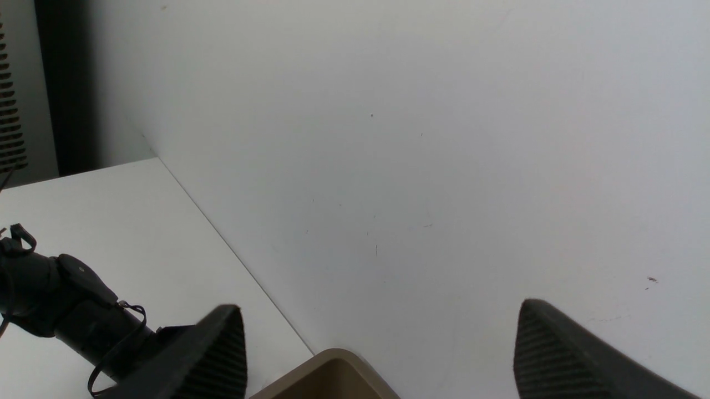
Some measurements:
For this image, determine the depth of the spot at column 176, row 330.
Its depth is about 48.1 centimetres.
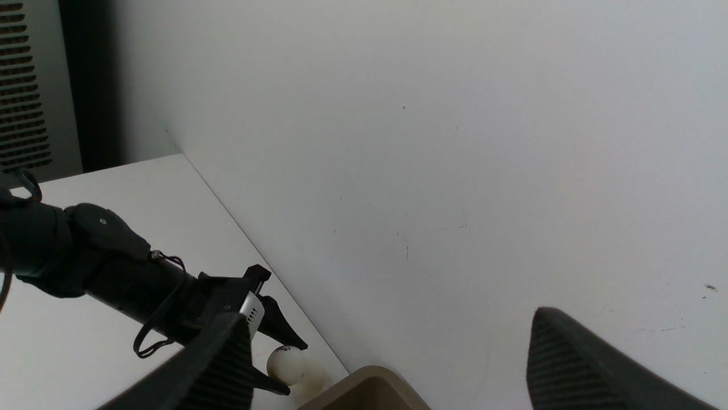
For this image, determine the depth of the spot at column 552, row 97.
Its depth is about 35.7 centimetres.
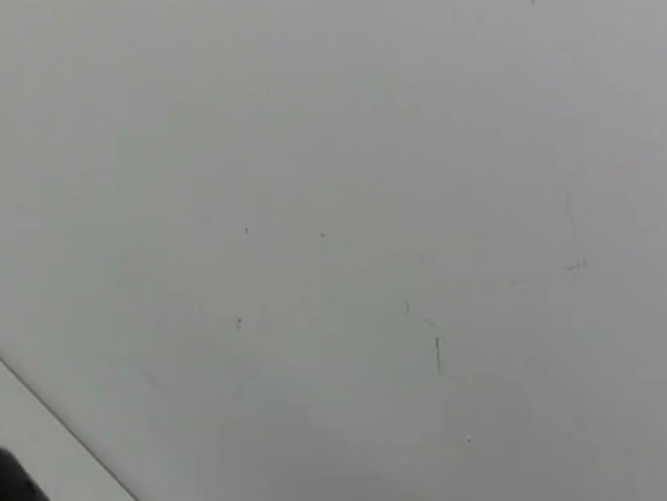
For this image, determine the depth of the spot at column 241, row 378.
Its depth is about 63.8 centimetres.
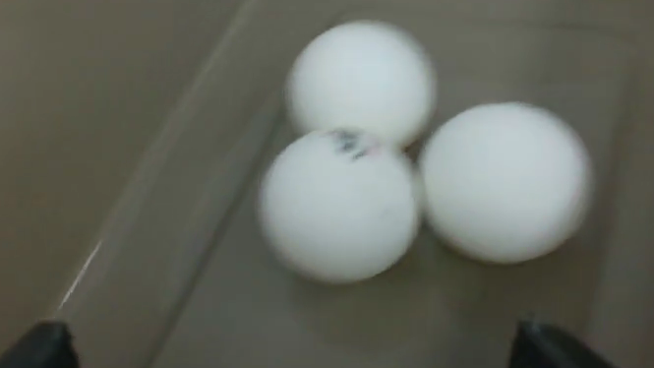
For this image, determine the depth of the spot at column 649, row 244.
Its depth is about 24.9 centimetres.
